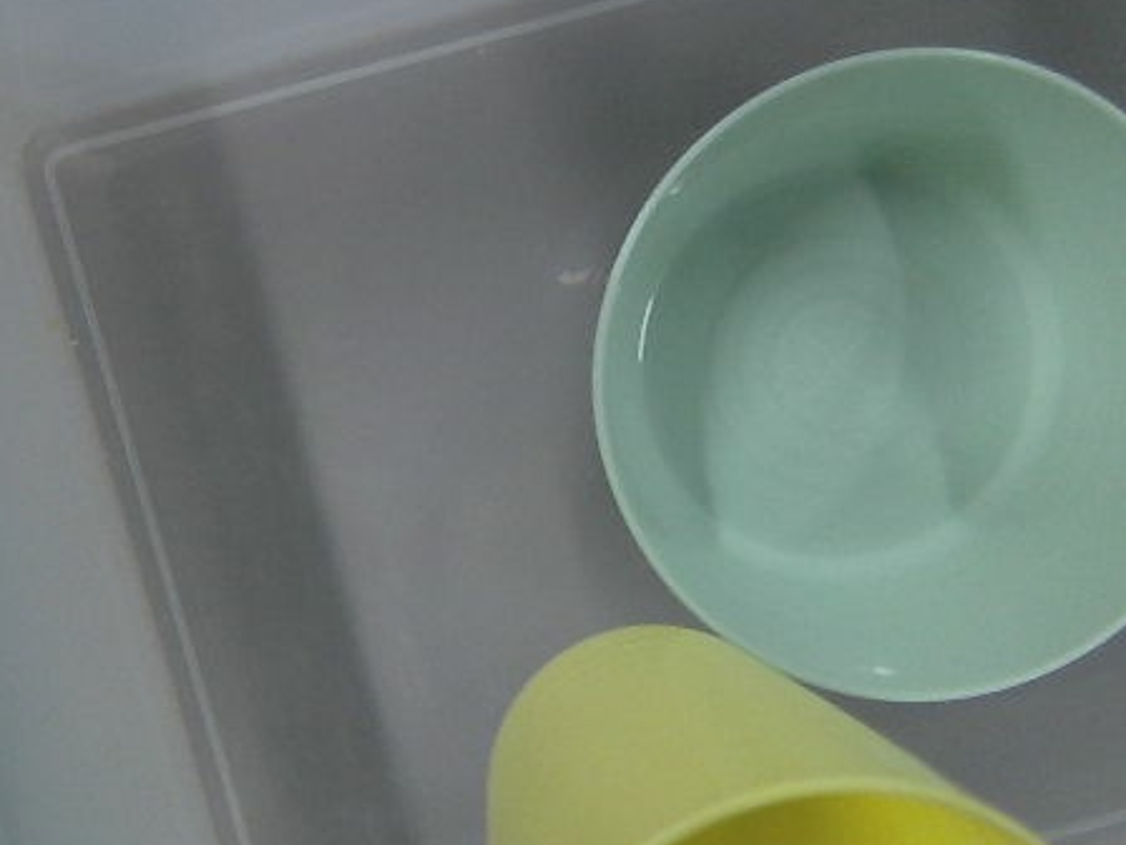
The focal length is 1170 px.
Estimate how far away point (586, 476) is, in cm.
26.0
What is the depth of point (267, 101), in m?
0.254
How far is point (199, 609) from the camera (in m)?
0.262
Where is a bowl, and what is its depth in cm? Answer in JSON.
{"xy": [911, 338], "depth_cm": 25.9}
